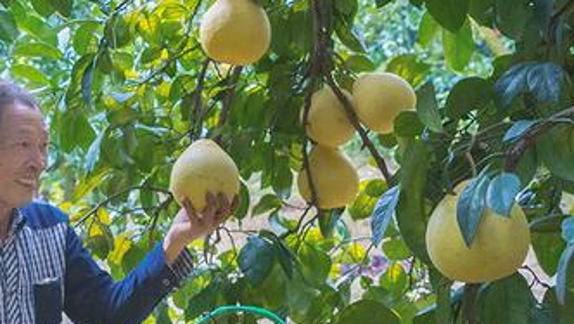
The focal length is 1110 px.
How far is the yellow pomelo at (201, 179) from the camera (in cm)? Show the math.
Opposite edges: (200, 138), (200, 211)
Physical size: about 13.8 cm
Apparent size = 211 - 138 = 73 px
Distance from the camera = focal length * physical size / apparent size = 1110 * 13.8 / 73 = 209.8 cm
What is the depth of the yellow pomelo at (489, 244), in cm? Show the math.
Opposite edges: (424, 232), (530, 232)
Physical size: about 13.1 cm
Apparent size = 530 - 424 = 106 px
Distance from the camera = focal length * physical size / apparent size = 1110 * 13.1 / 106 = 137.2 cm
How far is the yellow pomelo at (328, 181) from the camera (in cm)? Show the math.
Opposite edges: (328, 147), (328, 209)
Physical size: about 13.3 cm
Apparent size = 209 - 147 = 62 px
Distance from the camera = focal length * physical size / apparent size = 1110 * 13.3 / 62 = 238.1 cm
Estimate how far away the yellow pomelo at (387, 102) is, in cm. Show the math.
Opposite edges: (351, 102), (416, 102)
Physical size: about 13.0 cm
Apparent size = 416 - 351 = 65 px
Distance from the camera = focal length * physical size / apparent size = 1110 * 13.0 / 65 = 222.0 cm
